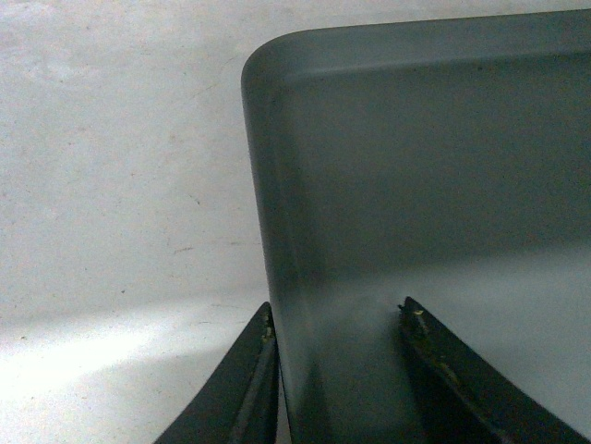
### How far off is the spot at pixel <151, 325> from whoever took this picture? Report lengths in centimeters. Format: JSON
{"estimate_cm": 10.5}

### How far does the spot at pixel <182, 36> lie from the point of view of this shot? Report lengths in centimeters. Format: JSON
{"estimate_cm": 17.7}

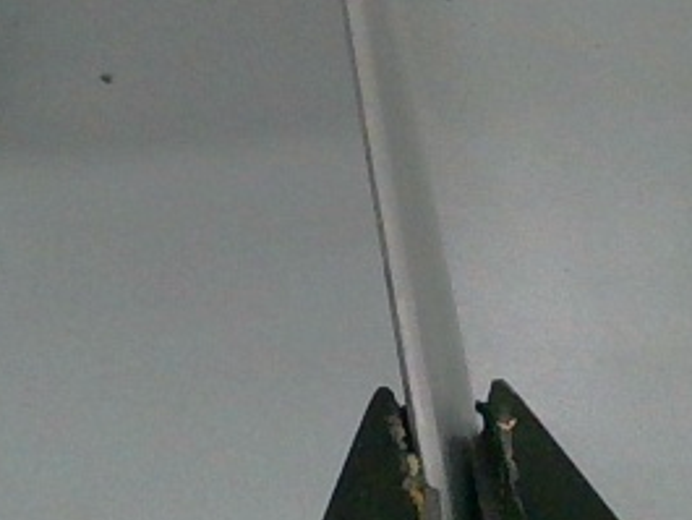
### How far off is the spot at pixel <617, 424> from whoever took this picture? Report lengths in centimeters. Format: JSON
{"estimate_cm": 11.0}

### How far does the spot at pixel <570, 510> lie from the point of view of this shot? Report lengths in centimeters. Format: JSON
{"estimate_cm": 8.1}

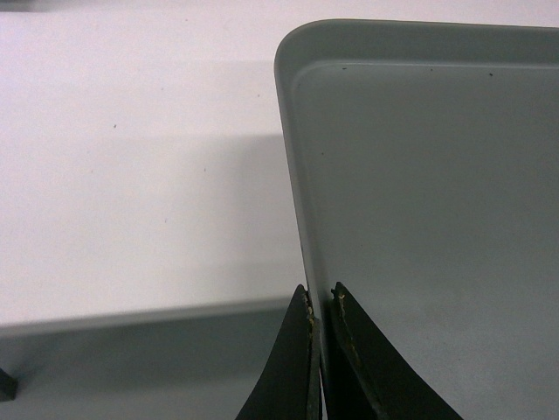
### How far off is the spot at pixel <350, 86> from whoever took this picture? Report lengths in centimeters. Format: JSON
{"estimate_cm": 15.8}

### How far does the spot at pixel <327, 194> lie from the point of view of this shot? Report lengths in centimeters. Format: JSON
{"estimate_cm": 12.4}

